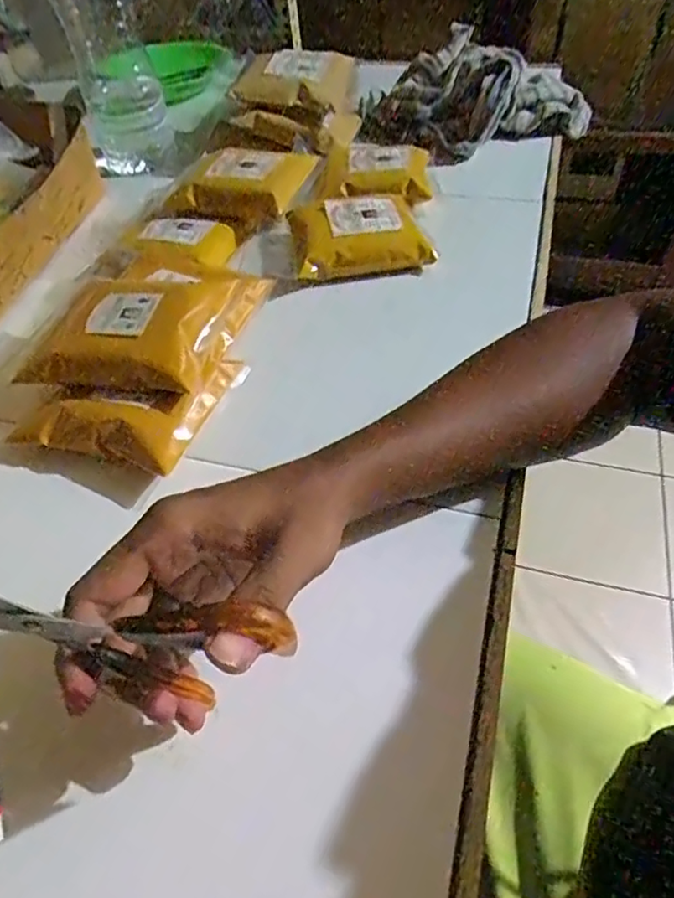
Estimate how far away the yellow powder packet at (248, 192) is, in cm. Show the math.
Edges: (156, 214), (318, 158)
Actual size ≈ 16.4 cm
Apparent size = √((318 − 156)² + (214 − 158)²) = 171 px
Focal length ≈ 590 px
Distance = focal length × actual size ÷ apparent size = 590 × 16.4 ÷ 171 = 56.6 cm
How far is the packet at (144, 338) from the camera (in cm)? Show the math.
Edges: (15, 381), (272, 282)
Actual size ≈ 19.1 cm
Apparent size = √((272 − 15)² + (381 − 282)²) = 275 px
Distance = focal length × actual size ÷ apparent size = 590 × 19.1 ÷ 275 = 41.0 cm
